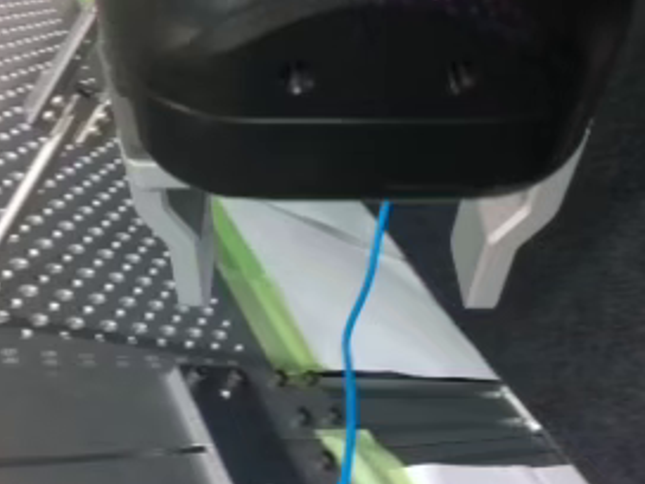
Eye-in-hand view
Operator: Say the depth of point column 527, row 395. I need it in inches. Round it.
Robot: 28 in
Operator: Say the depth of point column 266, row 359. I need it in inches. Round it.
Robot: 18 in
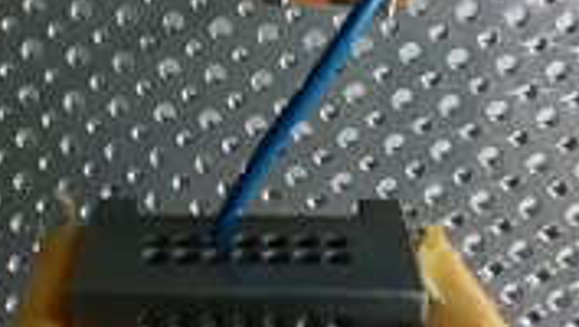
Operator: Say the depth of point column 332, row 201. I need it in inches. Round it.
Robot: 17 in
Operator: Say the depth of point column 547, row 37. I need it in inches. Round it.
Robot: 16 in
